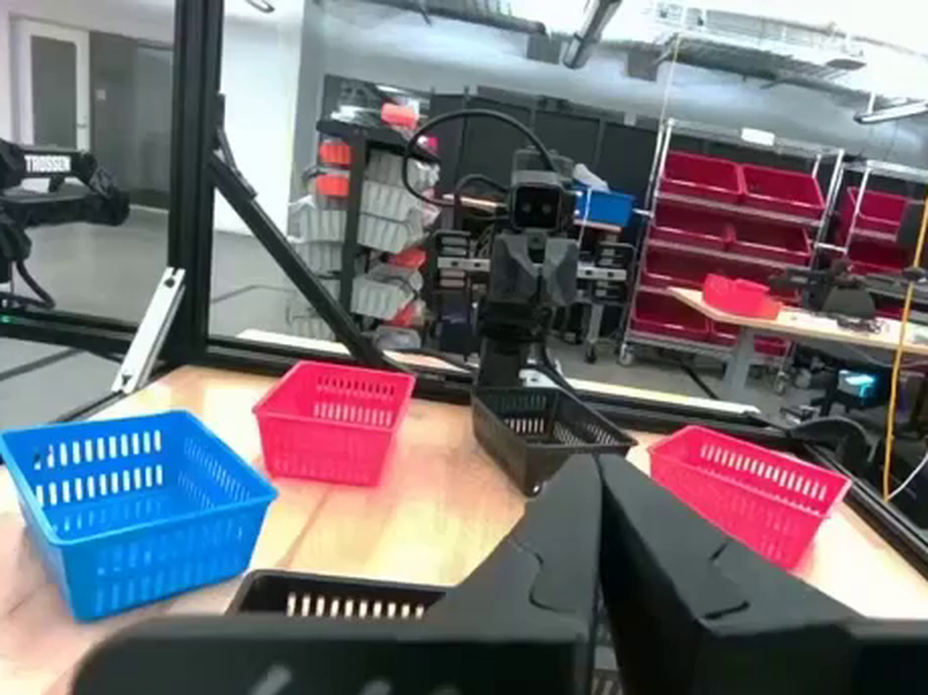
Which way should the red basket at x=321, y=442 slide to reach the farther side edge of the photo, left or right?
Right.
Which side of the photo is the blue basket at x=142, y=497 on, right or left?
Left.
